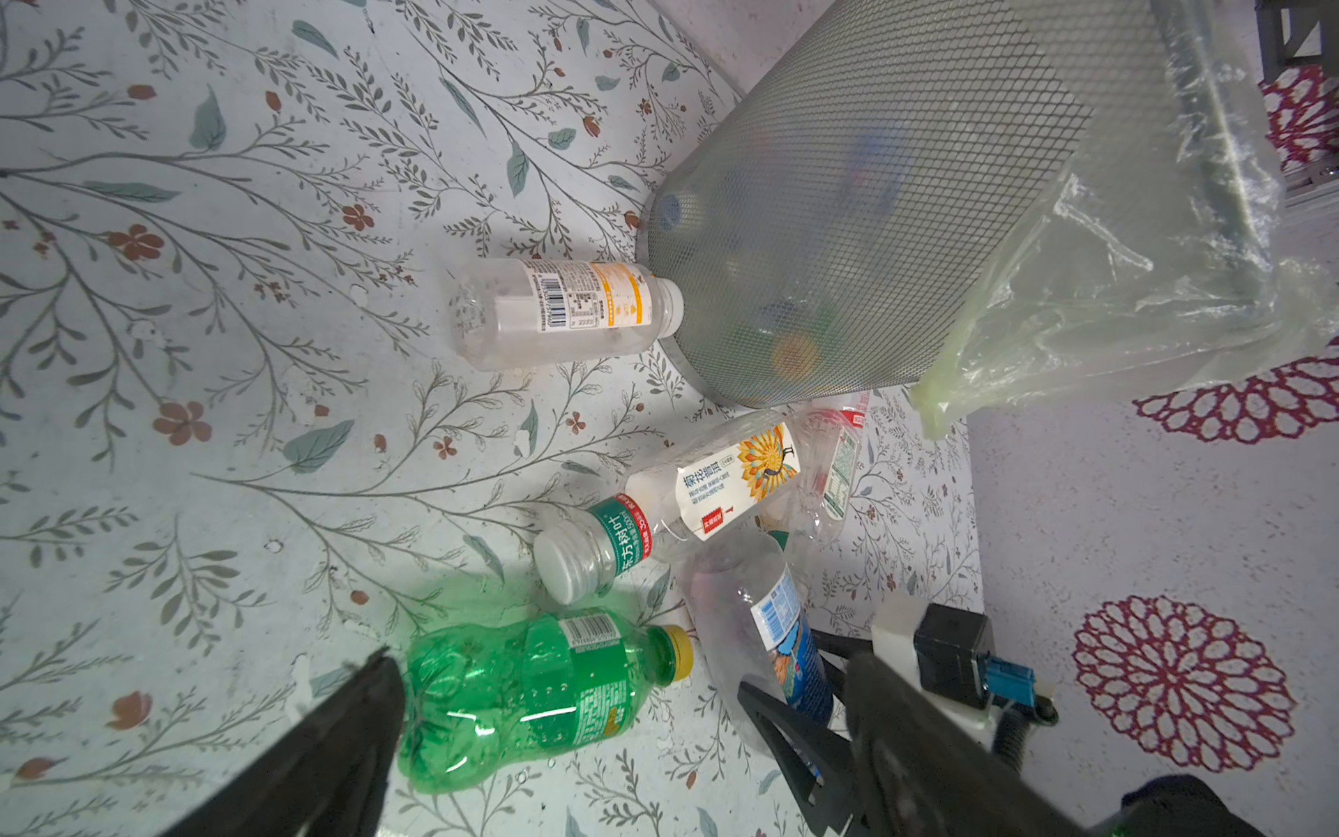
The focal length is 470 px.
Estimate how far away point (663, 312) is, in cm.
31.5
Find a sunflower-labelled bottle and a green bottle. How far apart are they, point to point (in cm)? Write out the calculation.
Sunflower-labelled bottle: pixel (704, 483), depth ≈ 29.1 cm
Green bottle: pixel (527, 690), depth ≈ 21.0 cm
Difference in the image plane ≈ 11.8 cm
Depth difference = 29.1 - 21.0 = 8.1 cm
Straight-line distance = sqrt(difference in the image plane^2 + depth difference^2) = sqrt(11.8^2 + 8.1^2) = 14.3 cm
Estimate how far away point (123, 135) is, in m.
0.206
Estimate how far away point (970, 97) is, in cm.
18.9
